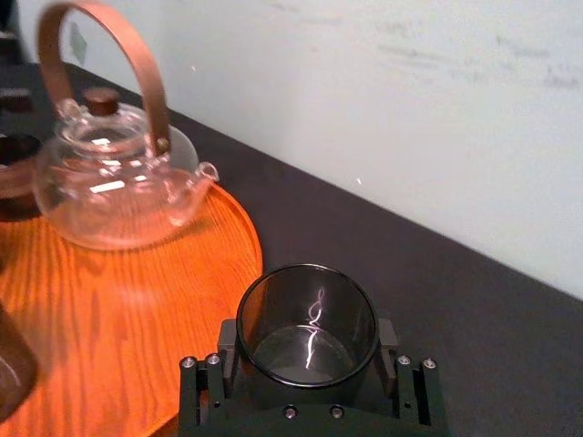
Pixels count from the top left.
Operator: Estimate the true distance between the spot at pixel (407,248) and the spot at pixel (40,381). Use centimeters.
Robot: 31.3
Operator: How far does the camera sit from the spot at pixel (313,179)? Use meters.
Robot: 0.447
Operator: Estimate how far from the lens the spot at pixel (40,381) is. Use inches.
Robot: 8.8
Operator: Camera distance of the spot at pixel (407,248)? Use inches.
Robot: 14.1
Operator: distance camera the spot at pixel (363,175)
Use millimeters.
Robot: 422
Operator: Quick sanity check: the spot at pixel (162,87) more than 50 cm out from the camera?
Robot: No.
